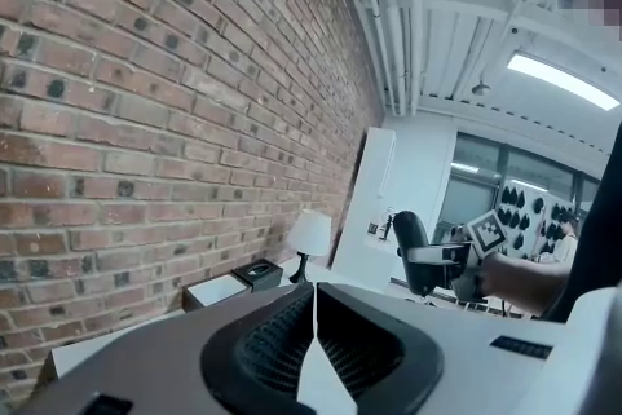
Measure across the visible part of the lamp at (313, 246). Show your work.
Actual span ≈ 17.6 cm
Edges: (291, 246), (329, 246)
Apparent span = 329 − 291 = 38 px
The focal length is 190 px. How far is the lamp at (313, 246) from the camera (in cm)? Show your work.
Distance = focal length × actual span / apparent span = 190 × 17.6 / 38 = 88.0 cm
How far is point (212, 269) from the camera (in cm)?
63.1
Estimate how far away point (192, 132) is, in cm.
46.5
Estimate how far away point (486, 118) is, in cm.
236.7
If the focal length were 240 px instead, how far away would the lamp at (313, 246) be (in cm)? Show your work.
Distance = focal length × actual span / apparent span = 240 × 17.6 / 38 = 111.2 cm
